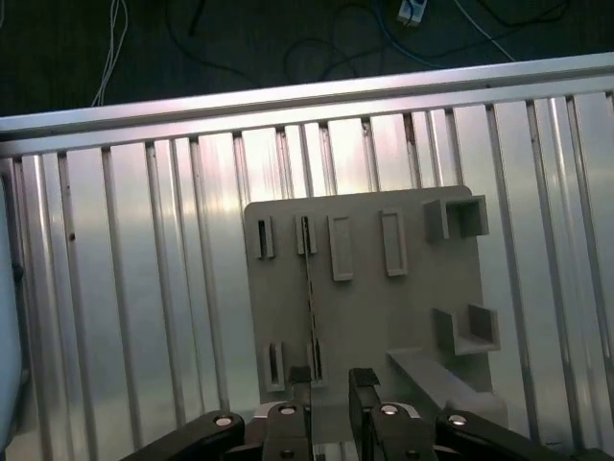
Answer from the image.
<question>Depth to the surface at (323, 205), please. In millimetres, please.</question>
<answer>roughly 338 mm</answer>
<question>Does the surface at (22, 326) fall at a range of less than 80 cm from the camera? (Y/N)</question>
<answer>Y</answer>
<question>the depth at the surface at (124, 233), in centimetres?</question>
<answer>roughly 34 cm</answer>
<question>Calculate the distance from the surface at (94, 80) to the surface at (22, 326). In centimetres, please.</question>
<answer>roughly 112 cm</answer>
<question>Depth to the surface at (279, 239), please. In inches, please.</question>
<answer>roughly 13 in</answer>
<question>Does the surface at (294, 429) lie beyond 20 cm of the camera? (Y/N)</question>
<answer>N</answer>
